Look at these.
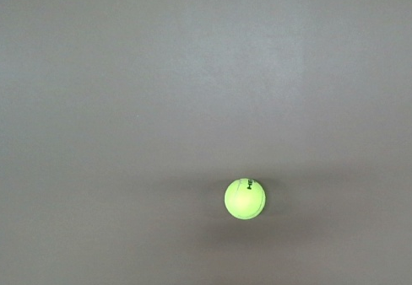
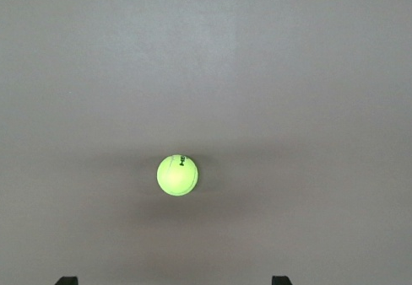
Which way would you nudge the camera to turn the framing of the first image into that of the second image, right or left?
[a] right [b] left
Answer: a
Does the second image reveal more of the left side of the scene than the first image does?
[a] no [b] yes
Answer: a
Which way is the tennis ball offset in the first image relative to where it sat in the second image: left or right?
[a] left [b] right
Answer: b
